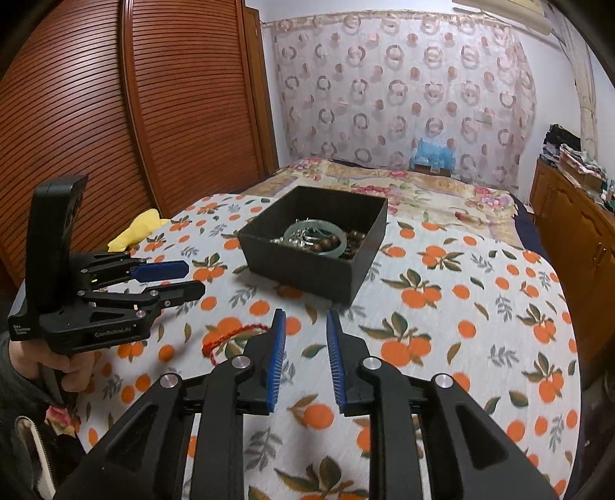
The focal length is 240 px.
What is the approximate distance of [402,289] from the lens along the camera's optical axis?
23.0 cm

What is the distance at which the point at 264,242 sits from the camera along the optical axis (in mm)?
225

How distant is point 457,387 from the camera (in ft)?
0.197

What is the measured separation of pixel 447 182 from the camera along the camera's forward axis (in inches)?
43.42

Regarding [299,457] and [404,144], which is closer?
[299,457]

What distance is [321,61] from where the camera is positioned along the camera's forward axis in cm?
152.0

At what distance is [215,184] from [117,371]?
3.472 feet

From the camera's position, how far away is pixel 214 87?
0.863m

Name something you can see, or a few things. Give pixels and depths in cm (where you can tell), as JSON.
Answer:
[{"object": "slatted wooden door", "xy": [115, 115]}, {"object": "flowered bed", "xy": [415, 184], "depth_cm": 113.6}]

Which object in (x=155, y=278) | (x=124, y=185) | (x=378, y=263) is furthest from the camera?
(x=124, y=185)

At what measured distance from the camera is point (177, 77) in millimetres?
669

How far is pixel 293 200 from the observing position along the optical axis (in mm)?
316

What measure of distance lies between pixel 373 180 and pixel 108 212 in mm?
1281

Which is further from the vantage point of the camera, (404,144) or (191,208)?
(404,144)

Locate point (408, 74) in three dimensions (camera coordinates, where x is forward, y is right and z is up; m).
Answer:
(1.322, 0.809, 1.473)

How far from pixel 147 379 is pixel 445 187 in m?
1.367

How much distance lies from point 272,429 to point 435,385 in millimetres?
133

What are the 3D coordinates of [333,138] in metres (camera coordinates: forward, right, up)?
(1.963, 0.253, 1.112)
